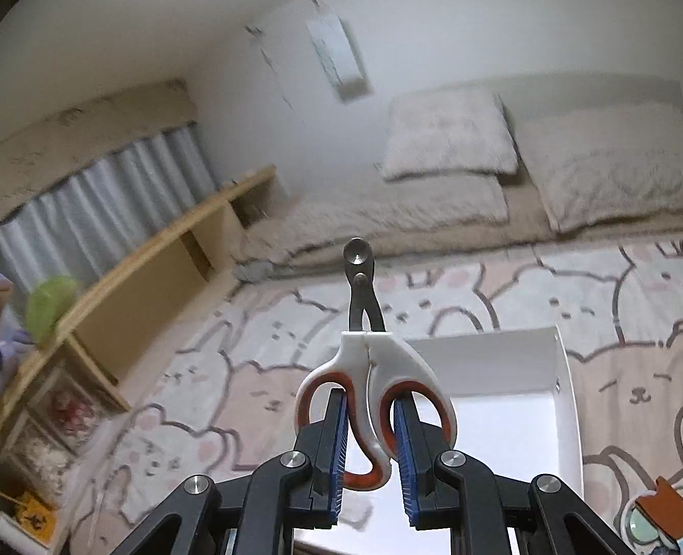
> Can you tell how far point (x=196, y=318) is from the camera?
36 inches.
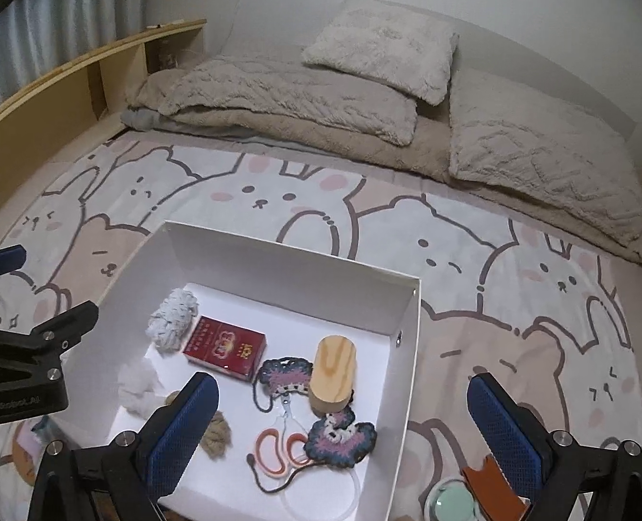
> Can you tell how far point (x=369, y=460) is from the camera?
10 inches.
